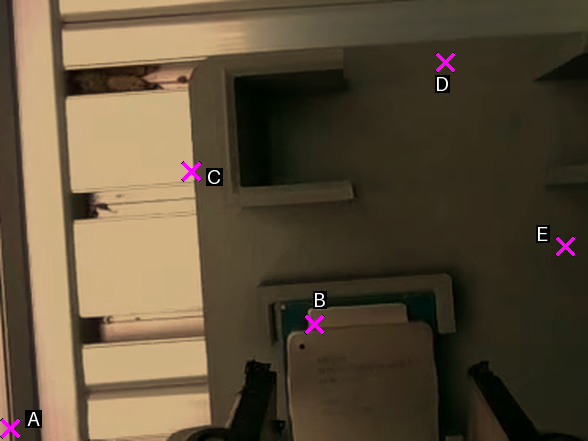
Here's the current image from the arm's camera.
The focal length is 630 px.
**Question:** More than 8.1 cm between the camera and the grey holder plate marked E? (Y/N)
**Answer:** Y

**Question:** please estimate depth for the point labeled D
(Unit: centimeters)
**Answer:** 19.1 cm

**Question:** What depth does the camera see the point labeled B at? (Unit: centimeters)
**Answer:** 18.3 cm

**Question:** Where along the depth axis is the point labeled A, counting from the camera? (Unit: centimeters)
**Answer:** 20.9 cm

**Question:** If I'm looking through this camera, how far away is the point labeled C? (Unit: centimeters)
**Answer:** 20.2 cm

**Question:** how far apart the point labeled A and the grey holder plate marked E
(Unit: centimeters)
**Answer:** 18.4 cm

